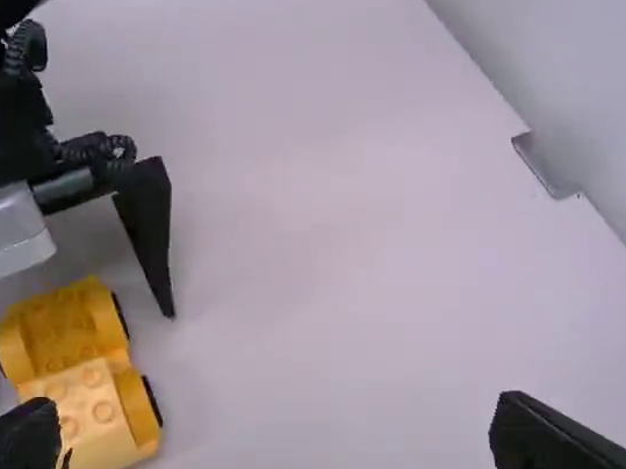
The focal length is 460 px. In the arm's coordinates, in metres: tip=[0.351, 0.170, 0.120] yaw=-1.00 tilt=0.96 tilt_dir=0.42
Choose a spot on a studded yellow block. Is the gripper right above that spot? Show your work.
Studded yellow block: at (60, 344)
Spot straight below the gripper: (216, 464)
Offset right in the image: about -0.081 m
Offset up in the image: about 0.052 m
Image right, in the arm's axes = (cos(yaw), sin(yaw)) = (cos(-1.00), sin(-1.00)) = (0.540, -0.841)
Image up, in the arm's axes = (-sin(yaw), cos(yaw)) = (0.841, 0.540)
Move = offset right * image right + offset up * image up = -0.081 * (0.540, -0.841) + 0.052 * (0.841, 0.540) = (0.000, 0.096) m
New position = tip + move = (0.351, 0.170) + (0.000, 0.096) = (0.351, 0.266) m
Length of the move = sqrt(0.000^2 + 0.096^2) = 0.096 m
Lined up (within 0.02 m)? 0.096 >= 0.02, so no
